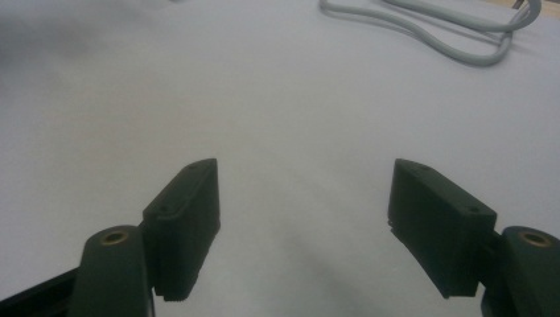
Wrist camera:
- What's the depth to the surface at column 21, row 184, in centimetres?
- The camera is 19.8 cm from the surface at column 21, row 184.
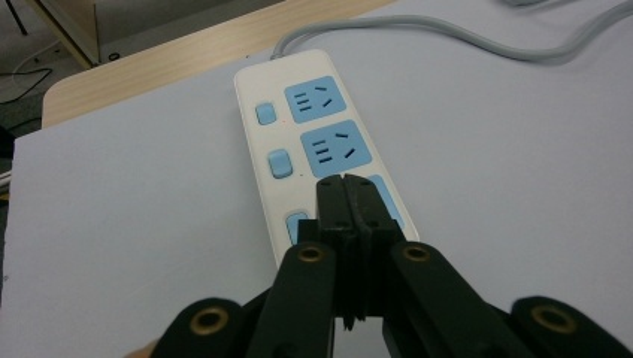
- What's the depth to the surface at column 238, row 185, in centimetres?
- The camera is 21.6 cm from the surface at column 238, row 185.
